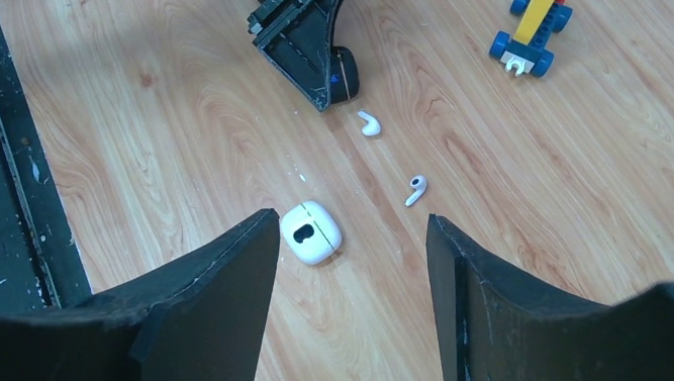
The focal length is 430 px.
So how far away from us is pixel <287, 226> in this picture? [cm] 38.9 cm
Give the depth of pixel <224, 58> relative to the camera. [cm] 46.6 cm
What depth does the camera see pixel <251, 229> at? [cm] 12.2 cm
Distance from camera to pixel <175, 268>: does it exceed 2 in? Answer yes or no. yes
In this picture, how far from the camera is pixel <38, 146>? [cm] 45.1 cm
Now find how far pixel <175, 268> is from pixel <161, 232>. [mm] 344 mm
